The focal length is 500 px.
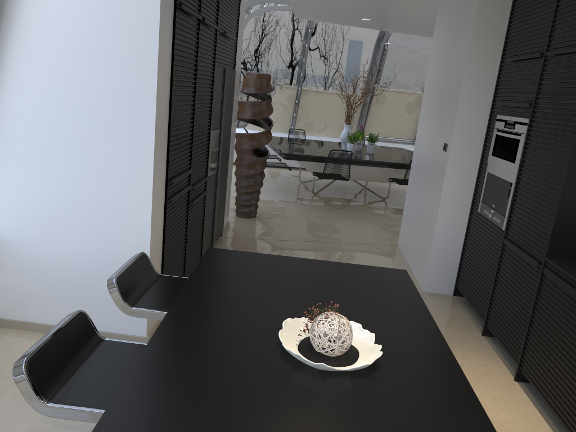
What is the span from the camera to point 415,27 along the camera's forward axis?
839cm

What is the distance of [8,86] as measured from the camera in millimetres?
2842

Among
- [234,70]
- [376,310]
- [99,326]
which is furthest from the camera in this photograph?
[234,70]

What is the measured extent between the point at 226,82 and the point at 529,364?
136 inches

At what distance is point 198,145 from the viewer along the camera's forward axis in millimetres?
3957

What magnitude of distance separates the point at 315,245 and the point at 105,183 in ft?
10.1

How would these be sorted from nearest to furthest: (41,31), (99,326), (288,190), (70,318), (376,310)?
1. (70,318)
2. (376,310)
3. (41,31)
4. (99,326)
5. (288,190)

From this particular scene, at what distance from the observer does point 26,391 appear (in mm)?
1393

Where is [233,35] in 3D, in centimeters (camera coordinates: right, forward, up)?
(-53, 486, 176)

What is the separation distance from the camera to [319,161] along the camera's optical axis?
7573 millimetres

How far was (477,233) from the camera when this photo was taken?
165 inches

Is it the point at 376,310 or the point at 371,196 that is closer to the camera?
the point at 376,310

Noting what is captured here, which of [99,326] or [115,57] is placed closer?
[115,57]

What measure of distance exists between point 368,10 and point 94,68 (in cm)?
543

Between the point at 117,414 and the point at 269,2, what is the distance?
8.16 meters

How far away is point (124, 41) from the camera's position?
2744 millimetres

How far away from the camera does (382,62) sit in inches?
410

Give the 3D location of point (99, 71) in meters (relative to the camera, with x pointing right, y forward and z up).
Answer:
(-1.05, 2.79, 0.81)

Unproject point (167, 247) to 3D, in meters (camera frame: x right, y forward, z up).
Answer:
(-0.82, 3.40, -0.21)

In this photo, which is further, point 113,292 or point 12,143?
point 12,143

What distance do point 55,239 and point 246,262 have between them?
1.40 meters

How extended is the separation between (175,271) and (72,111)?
4.53ft

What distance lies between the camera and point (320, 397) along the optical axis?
4.54 ft
